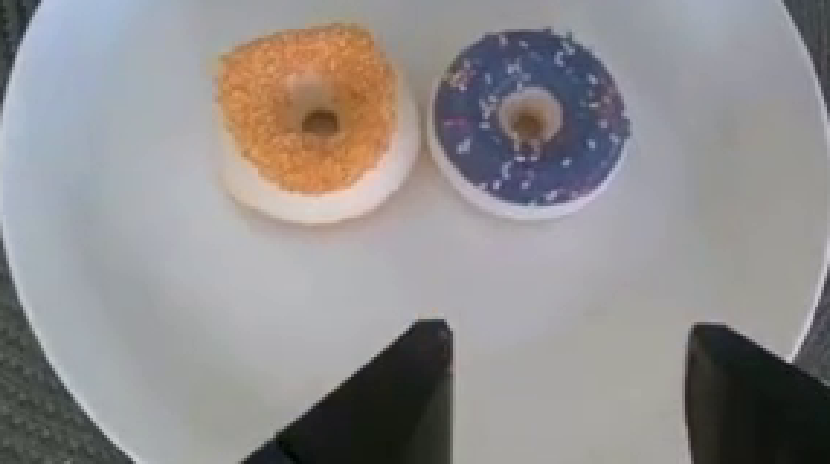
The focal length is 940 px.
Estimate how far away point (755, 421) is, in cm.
8.5
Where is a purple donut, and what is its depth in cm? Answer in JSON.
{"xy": [535, 117], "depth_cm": 23.1}
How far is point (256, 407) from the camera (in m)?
0.212
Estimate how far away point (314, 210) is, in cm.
22.2
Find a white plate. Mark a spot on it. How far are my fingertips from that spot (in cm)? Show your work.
Where the fingertips would meet: pixel (582, 384), depth ≈ 10.9 cm
White plate: pixel (146, 288), depth ≈ 22.0 cm
Ahead = object depth − fingertip depth = 22.0 − 10.9 = 11.1 cm
Right of the fingertips ≈ -9.1 cm
Down from the fingertips ≈ -0.4 cm
Total distance = √(ahead² + right² + down²) = √(11.1² + (-9.1)² + (-0.4)²) = 14.4 cm
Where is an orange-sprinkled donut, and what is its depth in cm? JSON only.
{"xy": [311, 117], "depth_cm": 21.8}
